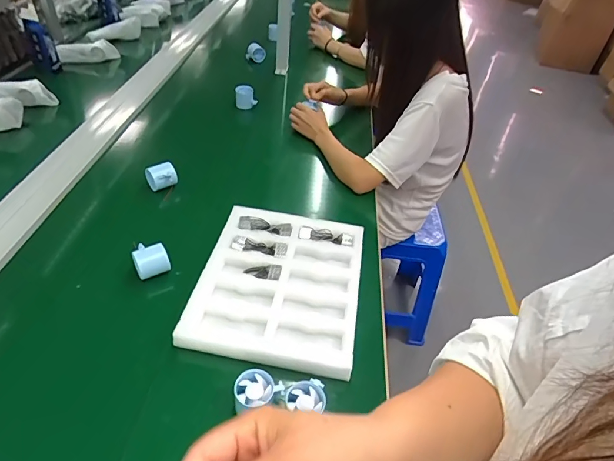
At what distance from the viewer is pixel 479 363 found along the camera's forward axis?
1.055 feet

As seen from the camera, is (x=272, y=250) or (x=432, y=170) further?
(x=432, y=170)

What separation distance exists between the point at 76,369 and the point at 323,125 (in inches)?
32.91

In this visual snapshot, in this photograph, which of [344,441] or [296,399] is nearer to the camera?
[344,441]

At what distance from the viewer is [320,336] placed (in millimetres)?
680

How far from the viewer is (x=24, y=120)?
117.7cm

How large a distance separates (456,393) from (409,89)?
3.357 ft

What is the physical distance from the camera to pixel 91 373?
62.2 centimetres

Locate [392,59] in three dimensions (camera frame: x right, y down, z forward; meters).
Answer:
(0.218, -0.435, 1.053)

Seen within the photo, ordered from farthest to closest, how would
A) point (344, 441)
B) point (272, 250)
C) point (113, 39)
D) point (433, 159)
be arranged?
point (113, 39), point (433, 159), point (272, 250), point (344, 441)

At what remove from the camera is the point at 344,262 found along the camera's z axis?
80.8cm

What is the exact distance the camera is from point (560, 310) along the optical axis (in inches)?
10.98

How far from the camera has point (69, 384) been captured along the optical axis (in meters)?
0.608

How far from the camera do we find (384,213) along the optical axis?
4.055ft

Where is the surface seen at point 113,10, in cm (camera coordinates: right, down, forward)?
(-82.9, -94.2, 177.2)

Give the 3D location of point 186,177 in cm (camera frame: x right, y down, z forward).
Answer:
(-43.3, -19.2, 148.9)

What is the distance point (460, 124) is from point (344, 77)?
0.819m

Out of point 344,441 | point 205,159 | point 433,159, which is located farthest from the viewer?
point 205,159

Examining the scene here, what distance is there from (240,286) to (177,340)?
146mm

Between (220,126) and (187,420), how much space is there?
38.97 inches

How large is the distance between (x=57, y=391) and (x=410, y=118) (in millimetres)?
871

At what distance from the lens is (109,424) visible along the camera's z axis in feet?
1.969
